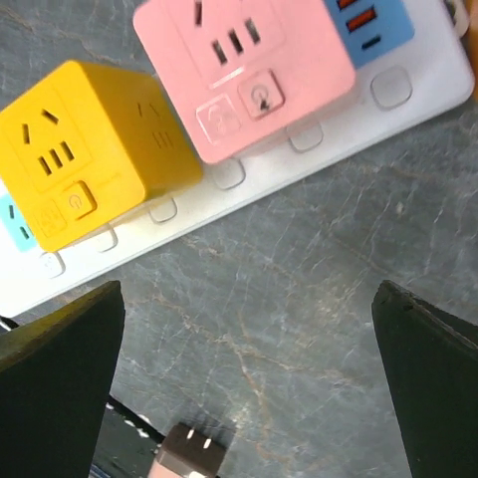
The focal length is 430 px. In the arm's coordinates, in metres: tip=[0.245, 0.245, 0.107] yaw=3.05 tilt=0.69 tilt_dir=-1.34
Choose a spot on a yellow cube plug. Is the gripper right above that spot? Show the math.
Yellow cube plug: at (86, 144)
Going straight down, the gripper lands at: (295, 229)
Offset right in the image ≈ -0.066 m
Offset up in the image ≈ 0.048 m
Image right, in the arm's axes = (cos(yaw), sin(yaw)) = (cos(3.05), sin(3.05)) = (-0.996, 0.091)
Image up, in the arm's axes = (-sin(yaw), cos(yaw)) = (-0.091, -0.996)
Move = offset right × image right + offset up × image up = -0.066 × (-0.996, 0.091) + 0.048 × (-0.091, -0.996) = (0.061, -0.054) m
New position = tip + move = (0.245, 0.245) + (0.061, -0.054) = (0.306, 0.191) m
Length of the move = √(0.061² + (-0.054)²) = 0.081 m
Lined up (within 0.02 m)? 0.081 ≥ 0.02, so no
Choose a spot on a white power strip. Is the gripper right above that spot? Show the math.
White power strip: at (417, 82)
Going straight down, the gripper lands at: (295, 229)
Offset right in the image ≈ 0.057 m
Offset up in the image ≈ 0.073 m
Image right, in the arm's axes = (cos(yaw), sin(yaw)) = (cos(3.05), sin(3.05)) = (-0.996, 0.091)
Image up, in the arm's axes = (-sin(yaw), cos(yaw)) = (-0.091, -0.996)
Move = offset right × image right + offset up × image up = 0.057 × (-0.996, 0.091) + 0.073 × (-0.091, -0.996) = (-0.063, -0.068) m
New position = tip + move = (0.245, 0.245) + (-0.063, -0.068) = (0.182, 0.177) m
Length of the move = √((-0.063)² + (-0.068)²) = 0.093 m
Lined up (within 0.02 m)? 0.093 ≥ 0.02, so no
